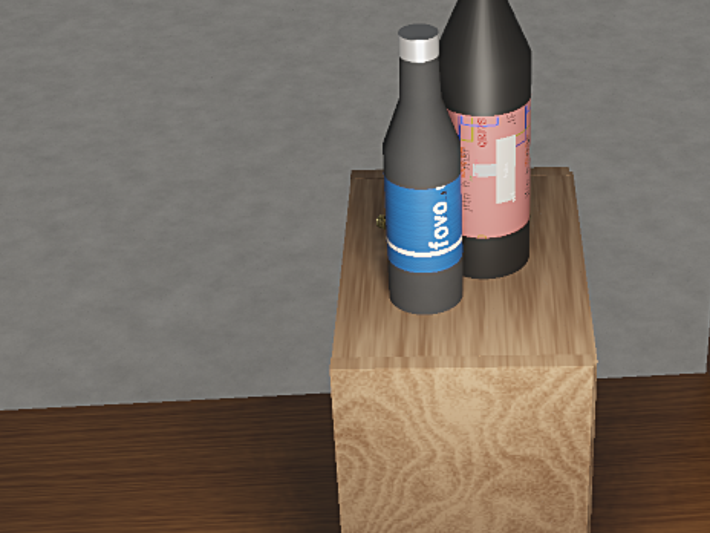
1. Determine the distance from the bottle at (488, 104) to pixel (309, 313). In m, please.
1.77m
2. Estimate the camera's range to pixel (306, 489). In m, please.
1.57m
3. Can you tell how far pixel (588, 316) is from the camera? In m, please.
1.26m
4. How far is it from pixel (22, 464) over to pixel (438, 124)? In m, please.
0.66m
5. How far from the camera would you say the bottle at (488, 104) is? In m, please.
1.23m
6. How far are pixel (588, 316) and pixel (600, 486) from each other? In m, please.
0.34m
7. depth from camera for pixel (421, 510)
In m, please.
1.29m
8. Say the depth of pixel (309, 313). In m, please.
2.97m
